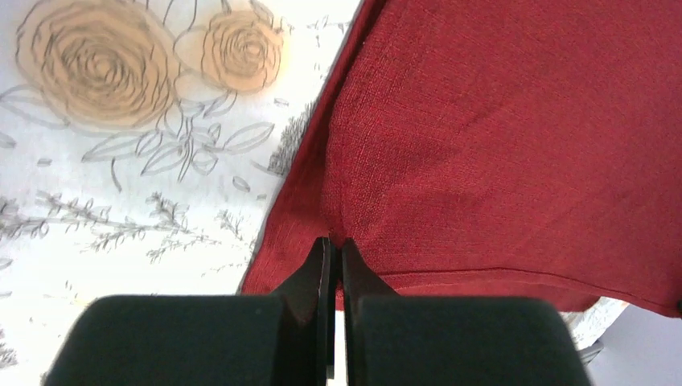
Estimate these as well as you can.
closer one (pixel <18, 203>, pixel <221, 244>):
Pixel <18, 203>.
pixel <66, 57> camera distance:
3.8 inches.
pixel <313, 44> camera distance:
4.9 inches.
pixel <315, 54>/pixel <343, 155> closer to camera:
Pixel <315, 54>.
3D distance between pixel <315, 54> and pixel <334, 285>:
3.3 inches.
sensor-to-pixel <334, 285> distance:
3.5 inches.
pixel <66, 57>–pixel <221, 244> distance:
3.4 inches.
